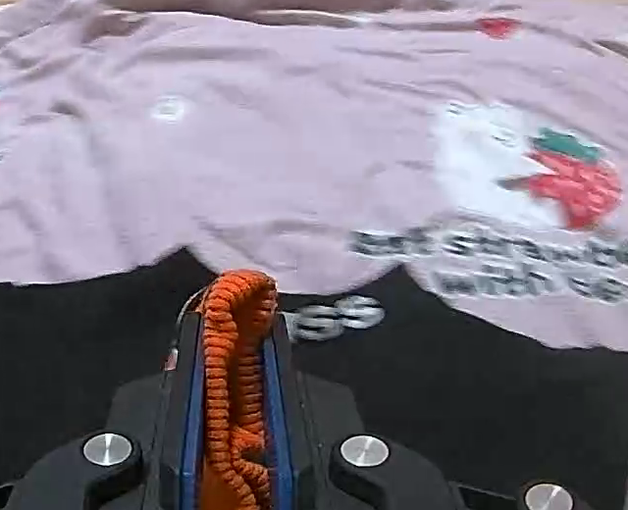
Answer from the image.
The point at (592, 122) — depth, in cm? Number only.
45.3
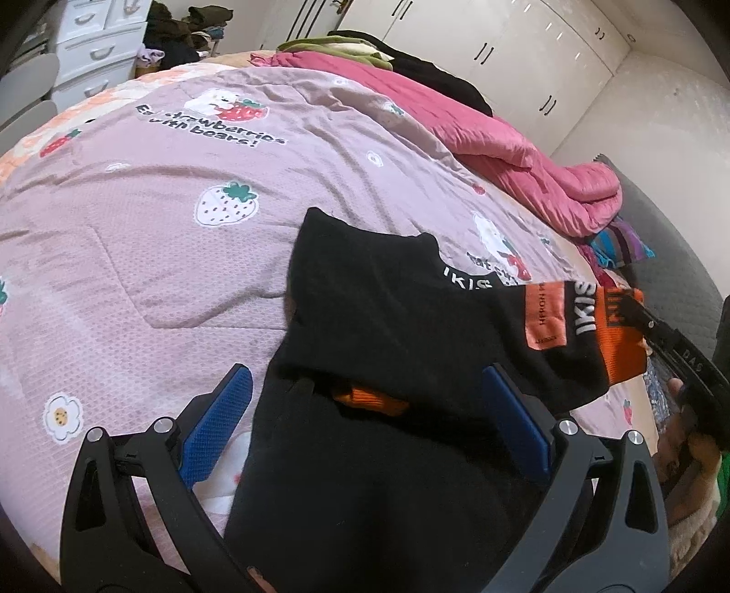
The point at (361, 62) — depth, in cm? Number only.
76.2
